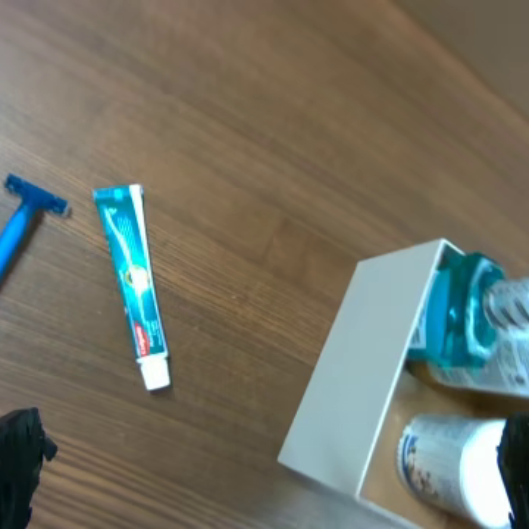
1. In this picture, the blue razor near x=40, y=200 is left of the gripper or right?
Pretty sure it's left.
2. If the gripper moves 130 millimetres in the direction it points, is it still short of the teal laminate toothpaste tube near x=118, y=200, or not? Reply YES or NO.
YES
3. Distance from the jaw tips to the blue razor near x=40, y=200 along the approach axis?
22.7 centimetres forward.
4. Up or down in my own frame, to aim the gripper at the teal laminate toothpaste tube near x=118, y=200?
Move down.
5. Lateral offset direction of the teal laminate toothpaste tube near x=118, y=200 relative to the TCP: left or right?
That's left.
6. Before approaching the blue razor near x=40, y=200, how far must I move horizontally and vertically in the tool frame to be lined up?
Go 15.3 centimetres left and 2.7 centimetres down.
